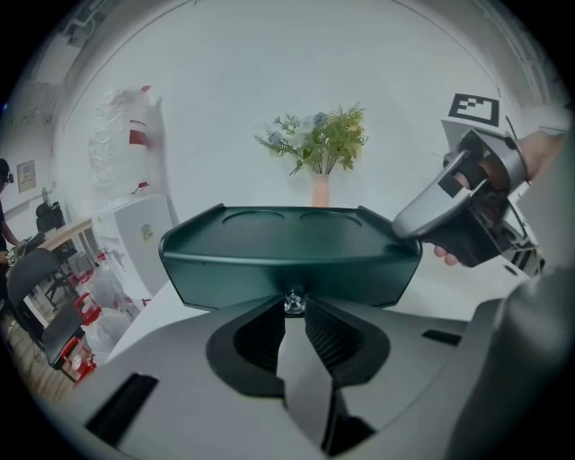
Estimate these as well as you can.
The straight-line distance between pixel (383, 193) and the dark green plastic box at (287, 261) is 0.579 m.
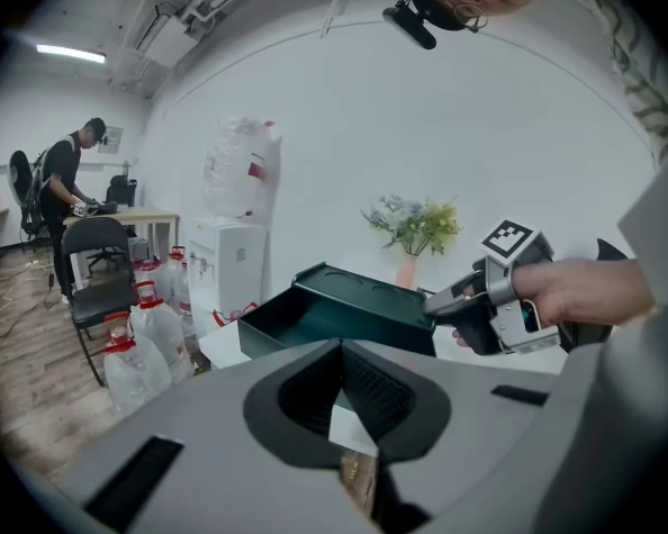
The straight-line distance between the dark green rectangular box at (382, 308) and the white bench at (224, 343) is 0.245 m.
